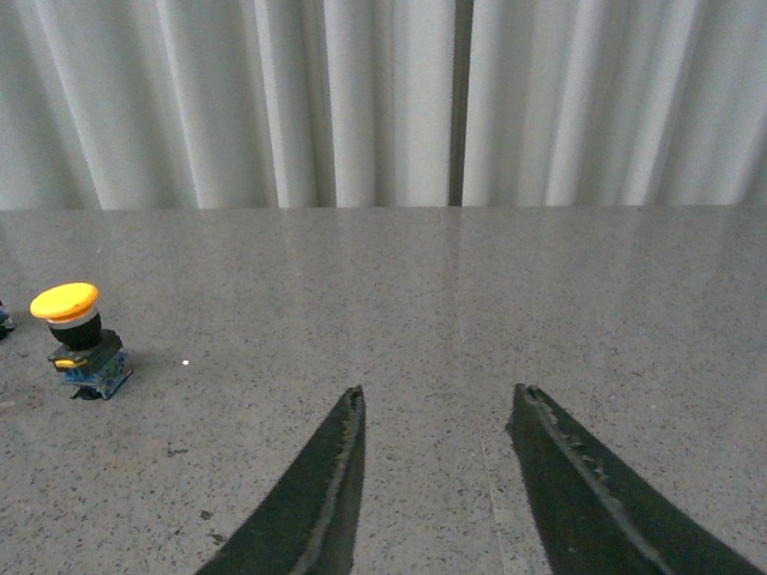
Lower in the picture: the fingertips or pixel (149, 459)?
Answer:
Pixel (149, 459).
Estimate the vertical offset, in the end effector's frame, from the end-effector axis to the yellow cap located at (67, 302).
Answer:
8.5 centimeters down.
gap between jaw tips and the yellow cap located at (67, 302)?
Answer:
Approximately 28.7 centimeters.
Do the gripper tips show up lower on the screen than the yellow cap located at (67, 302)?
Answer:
Yes.
